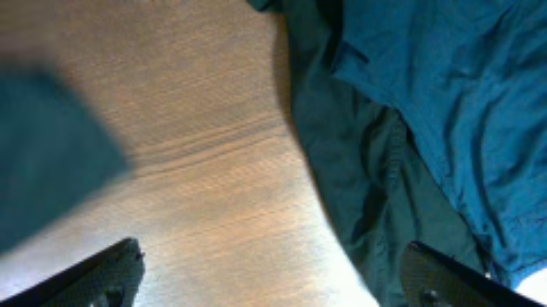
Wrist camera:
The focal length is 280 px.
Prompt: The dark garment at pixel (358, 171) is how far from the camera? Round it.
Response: The estimated depth of the dark garment at pixel (358, 171) from the camera is 0.25 meters.

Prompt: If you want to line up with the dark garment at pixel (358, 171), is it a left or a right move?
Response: To reach the dark garment at pixel (358, 171), the hand has to go right.

